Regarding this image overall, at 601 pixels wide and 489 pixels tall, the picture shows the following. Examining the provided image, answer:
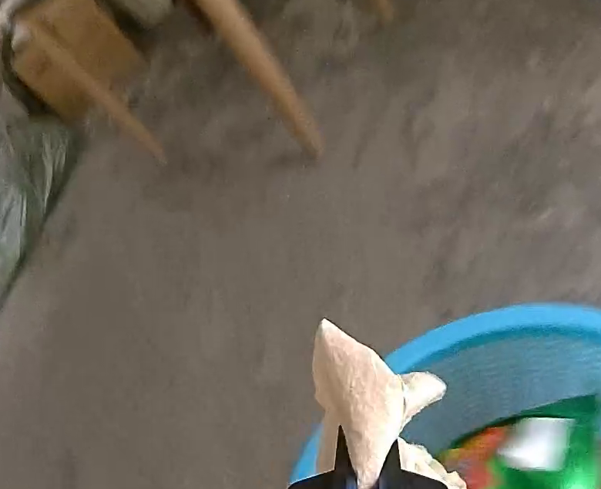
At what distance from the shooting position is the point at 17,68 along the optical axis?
1.041 m

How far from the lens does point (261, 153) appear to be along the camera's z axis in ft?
2.462

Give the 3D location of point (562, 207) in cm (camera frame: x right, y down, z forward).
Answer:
(29.0, -5.1, 47.8)

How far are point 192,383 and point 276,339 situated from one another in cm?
13.2

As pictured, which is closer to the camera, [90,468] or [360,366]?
[360,366]

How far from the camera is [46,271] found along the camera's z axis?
0.909 m

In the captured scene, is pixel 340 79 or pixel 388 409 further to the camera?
pixel 340 79

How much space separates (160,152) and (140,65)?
0.536 m

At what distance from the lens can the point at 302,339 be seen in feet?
1.767

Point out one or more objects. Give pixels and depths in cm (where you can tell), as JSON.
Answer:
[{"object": "green snack bag", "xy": [546, 460]}, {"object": "crumpled brown paper napkin", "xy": [357, 394], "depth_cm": 10.7}]

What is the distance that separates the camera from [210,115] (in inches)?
34.98

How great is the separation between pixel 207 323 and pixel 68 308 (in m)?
0.361

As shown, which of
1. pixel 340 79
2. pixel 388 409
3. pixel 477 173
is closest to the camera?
pixel 388 409

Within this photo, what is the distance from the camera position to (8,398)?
77.9 centimetres

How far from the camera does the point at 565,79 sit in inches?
22.71

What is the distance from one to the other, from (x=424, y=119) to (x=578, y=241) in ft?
0.930

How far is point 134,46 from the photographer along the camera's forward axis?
4.038 ft

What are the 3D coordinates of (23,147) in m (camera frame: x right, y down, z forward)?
(-0.666, -0.255, 0.986)
